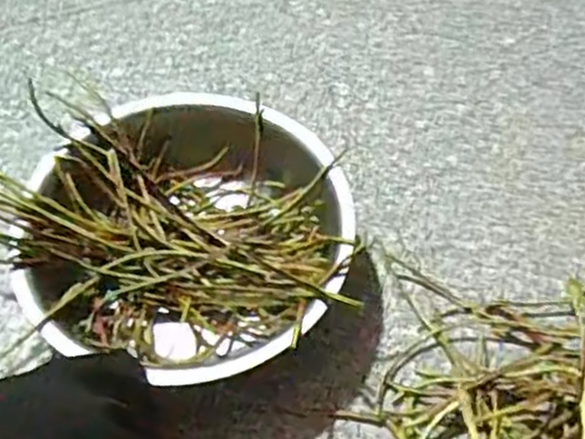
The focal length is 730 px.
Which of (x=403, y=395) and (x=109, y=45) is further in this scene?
(x=109, y=45)

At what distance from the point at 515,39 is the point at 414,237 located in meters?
0.38

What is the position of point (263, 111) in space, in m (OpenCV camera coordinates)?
(-0.033, -0.124, 0.831)

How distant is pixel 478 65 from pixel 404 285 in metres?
0.37

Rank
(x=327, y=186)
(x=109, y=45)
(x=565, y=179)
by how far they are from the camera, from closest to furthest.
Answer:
(x=327, y=186), (x=565, y=179), (x=109, y=45)

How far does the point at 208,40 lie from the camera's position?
3.433ft

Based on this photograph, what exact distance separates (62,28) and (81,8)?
0.148 ft

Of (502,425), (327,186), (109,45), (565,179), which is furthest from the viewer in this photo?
(109,45)

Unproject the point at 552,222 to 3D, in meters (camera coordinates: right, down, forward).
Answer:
(0.318, 0.004, 0.879)

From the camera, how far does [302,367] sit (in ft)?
2.56

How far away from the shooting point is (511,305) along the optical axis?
81.3 centimetres

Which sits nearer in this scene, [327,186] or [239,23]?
[327,186]

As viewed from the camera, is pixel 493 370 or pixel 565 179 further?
pixel 565 179

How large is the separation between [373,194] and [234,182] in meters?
0.17

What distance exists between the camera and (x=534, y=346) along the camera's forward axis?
0.78 metres

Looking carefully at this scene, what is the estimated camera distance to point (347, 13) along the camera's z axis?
1.08 metres

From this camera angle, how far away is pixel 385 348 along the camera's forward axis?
2.586 ft

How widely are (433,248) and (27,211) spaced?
0.45m

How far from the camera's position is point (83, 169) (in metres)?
0.80

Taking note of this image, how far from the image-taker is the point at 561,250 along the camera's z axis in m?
0.86

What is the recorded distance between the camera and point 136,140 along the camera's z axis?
0.83 metres

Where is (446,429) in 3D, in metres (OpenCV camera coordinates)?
(0.155, 0.211, 0.727)

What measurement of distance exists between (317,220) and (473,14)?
0.47m
